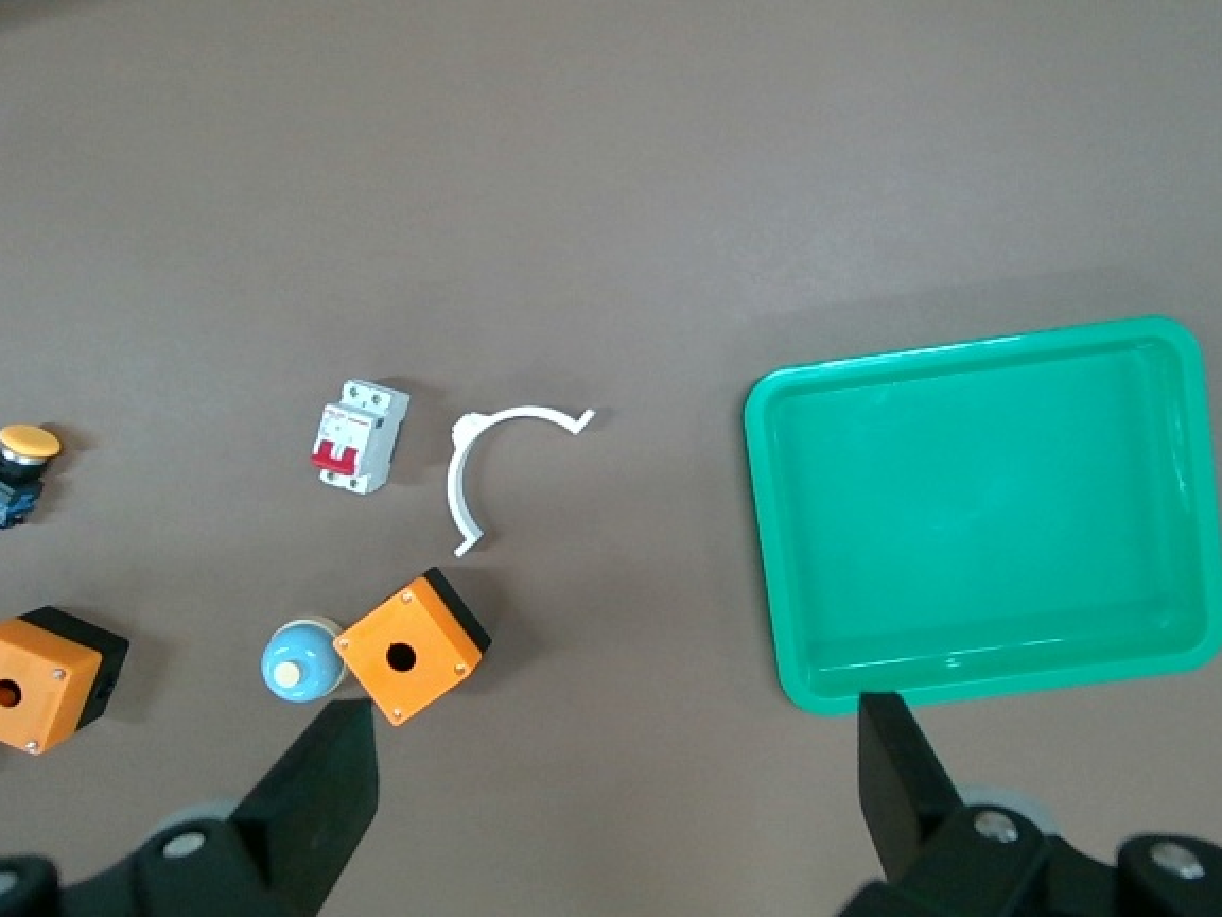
- How far is the green tray from where the picture was taken, in meters?
- I'd estimate 0.625 m.
- Would the green tray make it through a 0.7 m-wide passage?
- yes
